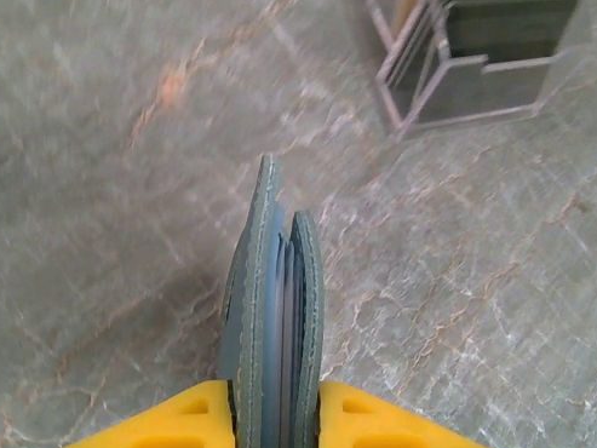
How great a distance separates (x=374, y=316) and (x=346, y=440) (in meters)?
0.148

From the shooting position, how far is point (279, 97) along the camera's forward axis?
0.218 meters

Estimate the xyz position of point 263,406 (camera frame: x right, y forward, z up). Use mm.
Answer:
(-6, 77, -30)

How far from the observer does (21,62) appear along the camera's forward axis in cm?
17.5

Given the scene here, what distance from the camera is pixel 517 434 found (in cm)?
23.1

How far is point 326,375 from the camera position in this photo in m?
0.198

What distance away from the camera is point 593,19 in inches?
12.89

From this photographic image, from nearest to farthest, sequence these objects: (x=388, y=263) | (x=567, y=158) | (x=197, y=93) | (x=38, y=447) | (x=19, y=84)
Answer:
(x=38, y=447)
(x=19, y=84)
(x=197, y=93)
(x=388, y=263)
(x=567, y=158)

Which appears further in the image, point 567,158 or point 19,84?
point 567,158

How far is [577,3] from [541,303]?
149mm

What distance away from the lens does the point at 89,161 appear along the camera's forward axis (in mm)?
178

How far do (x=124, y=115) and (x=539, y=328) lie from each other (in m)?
0.226

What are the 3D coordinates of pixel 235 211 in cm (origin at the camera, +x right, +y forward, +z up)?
(-2.6, 19.8, 0.5)

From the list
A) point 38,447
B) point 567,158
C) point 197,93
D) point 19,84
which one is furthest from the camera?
point 567,158

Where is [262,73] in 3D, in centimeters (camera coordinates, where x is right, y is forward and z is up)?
(-1.7, 21.7, 6.9)

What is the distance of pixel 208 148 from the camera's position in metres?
0.199

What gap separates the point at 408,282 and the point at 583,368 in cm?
11.4

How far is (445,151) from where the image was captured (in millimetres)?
251

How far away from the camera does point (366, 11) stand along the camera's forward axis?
0.248 meters

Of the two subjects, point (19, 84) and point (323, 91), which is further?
point (323, 91)

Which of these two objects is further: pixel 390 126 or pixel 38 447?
pixel 390 126

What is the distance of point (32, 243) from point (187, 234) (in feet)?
0.184

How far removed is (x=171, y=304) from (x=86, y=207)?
48mm
